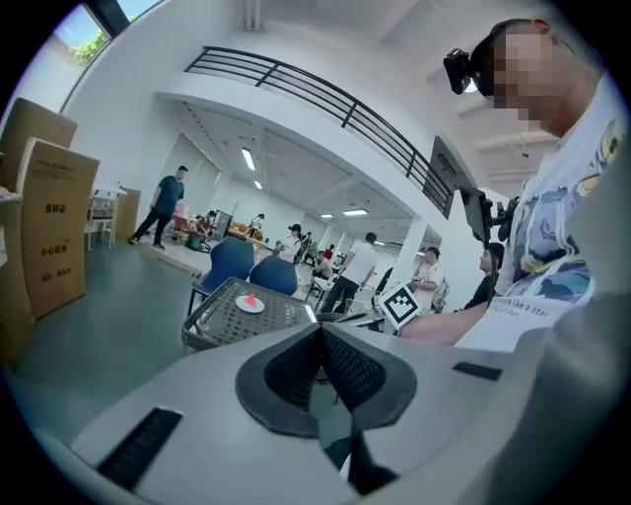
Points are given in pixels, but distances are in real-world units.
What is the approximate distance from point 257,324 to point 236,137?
3.92m

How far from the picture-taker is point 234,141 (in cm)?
288.5

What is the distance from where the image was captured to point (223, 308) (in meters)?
0.63

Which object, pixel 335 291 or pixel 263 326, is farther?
pixel 335 291

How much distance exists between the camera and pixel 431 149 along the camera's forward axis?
2539 mm

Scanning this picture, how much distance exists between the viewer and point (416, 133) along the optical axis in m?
2.34

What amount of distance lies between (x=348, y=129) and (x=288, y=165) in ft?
5.72

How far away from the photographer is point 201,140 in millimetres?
2826

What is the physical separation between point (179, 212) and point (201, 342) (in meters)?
3.88

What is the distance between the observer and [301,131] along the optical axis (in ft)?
5.60

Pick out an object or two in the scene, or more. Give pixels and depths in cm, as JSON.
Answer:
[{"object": "slice", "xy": [251, 299], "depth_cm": 74.5}]

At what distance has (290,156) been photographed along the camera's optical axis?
9.377 feet

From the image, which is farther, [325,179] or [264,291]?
[325,179]

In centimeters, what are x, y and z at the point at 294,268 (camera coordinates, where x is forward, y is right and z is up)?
(141.6, -21.2, -16.9)

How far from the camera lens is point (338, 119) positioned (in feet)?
6.40

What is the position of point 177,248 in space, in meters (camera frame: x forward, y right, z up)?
(2.649, -3.125, 0.072)

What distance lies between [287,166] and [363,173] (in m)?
2.11

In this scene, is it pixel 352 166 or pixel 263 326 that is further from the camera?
pixel 352 166
